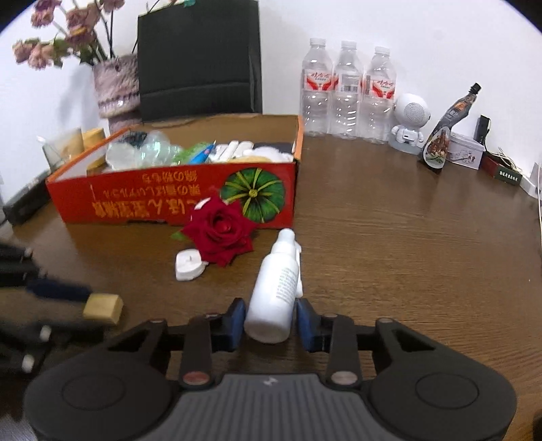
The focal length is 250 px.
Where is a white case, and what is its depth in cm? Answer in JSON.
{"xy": [188, 265], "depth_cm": 19.8}
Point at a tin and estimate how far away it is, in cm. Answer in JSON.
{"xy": [464, 154], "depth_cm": 42.9}
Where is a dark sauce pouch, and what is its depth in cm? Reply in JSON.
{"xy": [443, 135], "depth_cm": 35.4}
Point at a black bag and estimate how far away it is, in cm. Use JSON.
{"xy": [200, 58], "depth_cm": 36.8}
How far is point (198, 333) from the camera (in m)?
0.080
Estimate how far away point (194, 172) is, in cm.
21.0
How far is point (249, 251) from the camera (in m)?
0.223
